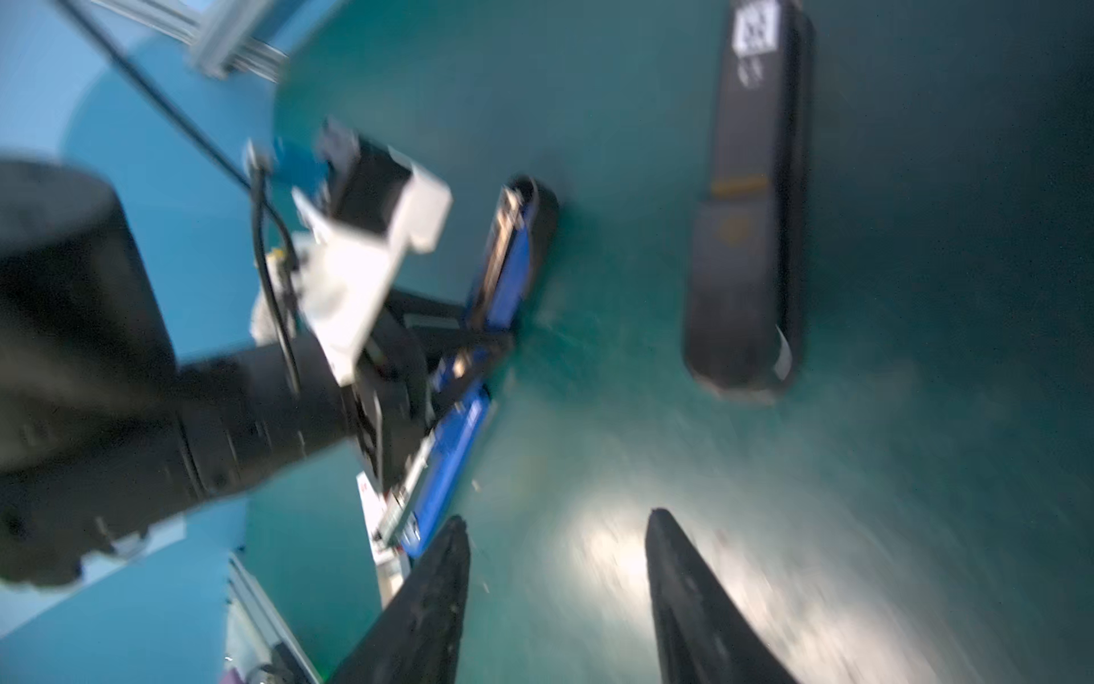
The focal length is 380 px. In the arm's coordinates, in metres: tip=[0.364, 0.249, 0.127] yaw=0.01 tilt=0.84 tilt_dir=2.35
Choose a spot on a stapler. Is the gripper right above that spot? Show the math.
Stapler: pixel (502, 266)
Spot straight below the gripper: (692, 444)
Error right in the image ≈ -0.098 m
Error up in the image ≈ 0.090 m
Image right, in the arm's axes = (cos(yaw), sin(yaw)) = (cos(0.01), sin(0.01)) = (1.000, 0.010)
Image up, in the arm's axes = (-sin(yaw), cos(yaw)) = (-0.010, 1.000)
Move = error right × image right + error up × image up = -0.098 × (1.000, 0.010) + 0.090 × (-0.010, 1.000) = (-0.099, 0.089) m
Goal = tip + move = (0.364, 0.249) + (-0.099, 0.089) = (0.265, 0.338) m
Length of the move = √((-0.099)² + 0.089²) = 0.133 m
Lined up (within 0.02 m)? 0.133 ≥ 0.02, so no
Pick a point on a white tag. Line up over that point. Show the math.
White tag: pixel (756, 28)
Spot straight below the gripper: (692, 444)
Error right in the image ≈ 0.042 m
Error up in the image ≈ 0.152 m
Image right, in the arm's axes = (cos(yaw), sin(yaw)) = (cos(0.01), sin(0.01)) = (1.000, 0.010)
Image up, in the arm's axes = (-sin(yaw), cos(yaw)) = (-0.010, 1.000)
Move = error right × image right + error up × image up = 0.042 × (1.000, 0.010) + 0.152 × (-0.010, 1.000) = (0.040, 0.152) m
Goal = tip + move = (0.364, 0.249) + (0.040, 0.152) = (0.404, 0.401) m
Length of the move = √(0.040² + 0.152²) = 0.157 m
Lined up before the move (within 0.02 m)? 0.157 ≥ 0.02, so no
